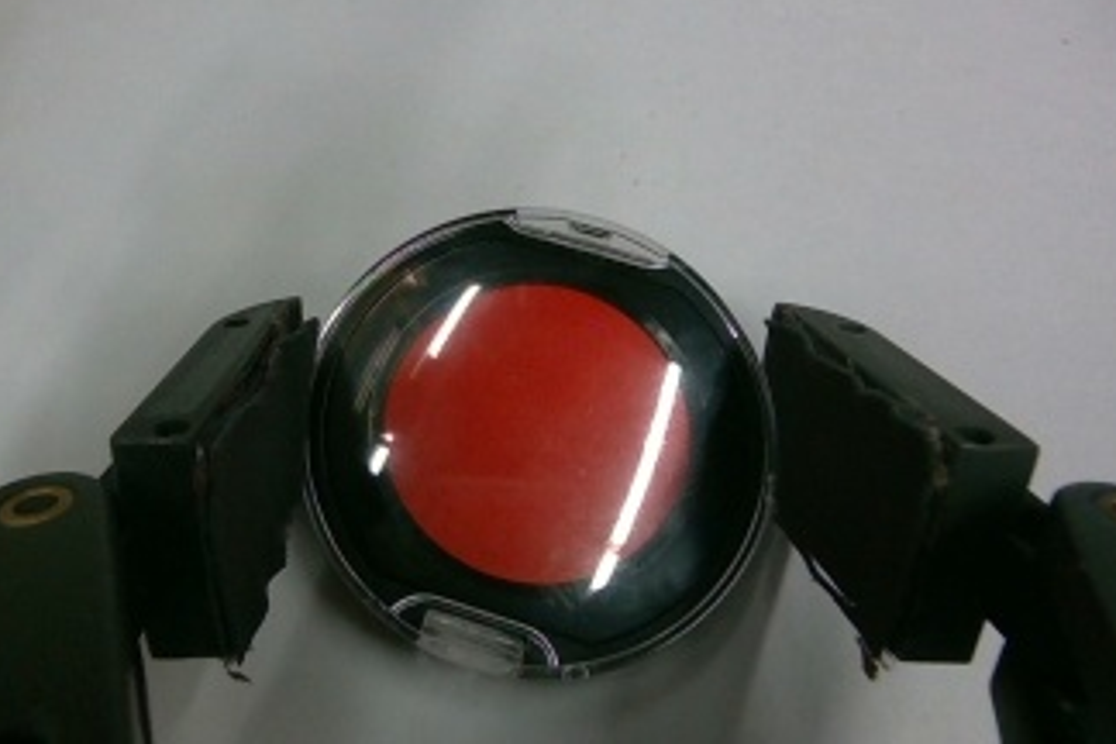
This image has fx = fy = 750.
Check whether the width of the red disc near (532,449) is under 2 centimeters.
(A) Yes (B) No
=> B
